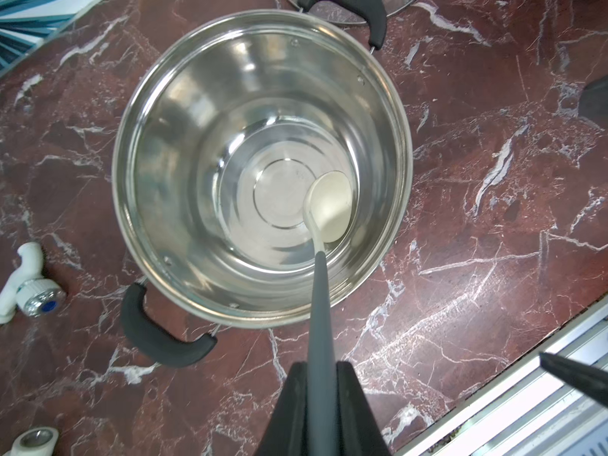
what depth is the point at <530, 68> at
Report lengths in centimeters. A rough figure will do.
Approximately 31 centimeters
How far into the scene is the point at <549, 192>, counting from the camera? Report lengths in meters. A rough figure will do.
Approximately 0.30 meters
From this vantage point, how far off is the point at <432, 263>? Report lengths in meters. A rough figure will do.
Approximately 0.31 meters
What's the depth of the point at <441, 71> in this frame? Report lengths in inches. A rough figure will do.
Approximately 13 inches
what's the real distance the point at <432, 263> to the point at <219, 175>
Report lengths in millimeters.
Approximately 284 millimeters
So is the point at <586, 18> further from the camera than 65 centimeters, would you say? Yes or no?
No
